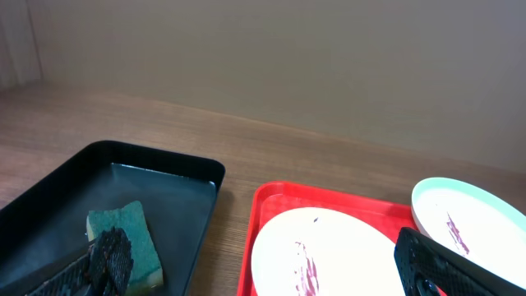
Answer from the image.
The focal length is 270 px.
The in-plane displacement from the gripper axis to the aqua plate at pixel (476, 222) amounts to 32.2cm right and 20.4cm down.
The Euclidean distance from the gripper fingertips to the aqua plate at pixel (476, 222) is 45.0cm.
